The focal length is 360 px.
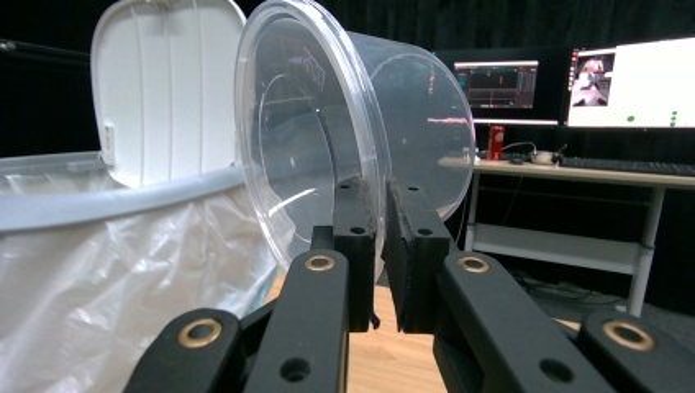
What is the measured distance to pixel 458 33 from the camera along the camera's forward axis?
1.910 meters

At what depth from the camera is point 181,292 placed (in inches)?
6.99

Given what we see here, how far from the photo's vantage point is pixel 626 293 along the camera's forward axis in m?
1.752

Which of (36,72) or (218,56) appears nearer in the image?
(218,56)

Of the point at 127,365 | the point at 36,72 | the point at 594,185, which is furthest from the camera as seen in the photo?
the point at 594,185

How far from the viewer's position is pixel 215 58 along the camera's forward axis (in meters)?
0.251

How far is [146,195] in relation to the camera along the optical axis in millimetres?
168

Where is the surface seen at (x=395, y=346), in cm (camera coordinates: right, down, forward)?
(6.2, 19.1, 45.1)

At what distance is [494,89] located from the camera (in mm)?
1696

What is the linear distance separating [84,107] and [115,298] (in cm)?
117.3

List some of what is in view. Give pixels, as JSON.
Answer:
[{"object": "cup", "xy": [353, 123]}]

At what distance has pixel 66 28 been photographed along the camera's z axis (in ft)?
3.265

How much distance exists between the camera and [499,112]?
1.706m

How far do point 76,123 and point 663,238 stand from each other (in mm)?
2378

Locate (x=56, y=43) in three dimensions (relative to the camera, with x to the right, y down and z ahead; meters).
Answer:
(-0.799, -0.422, 0.974)

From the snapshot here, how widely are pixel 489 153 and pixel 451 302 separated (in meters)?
1.556

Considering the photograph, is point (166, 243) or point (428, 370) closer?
point (166, 243)

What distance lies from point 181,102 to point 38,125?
3.186 ft
